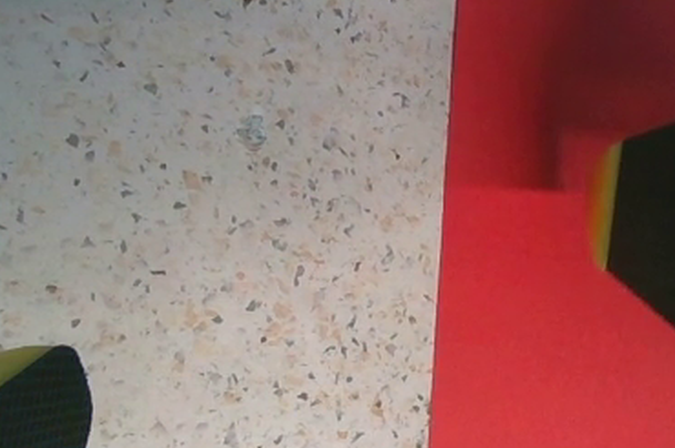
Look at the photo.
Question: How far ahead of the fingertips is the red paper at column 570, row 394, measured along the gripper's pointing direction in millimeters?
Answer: 100mm.

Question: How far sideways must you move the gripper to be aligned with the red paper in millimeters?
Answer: 48mm right.

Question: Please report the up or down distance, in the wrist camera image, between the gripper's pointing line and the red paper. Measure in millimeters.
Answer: 111mm down.

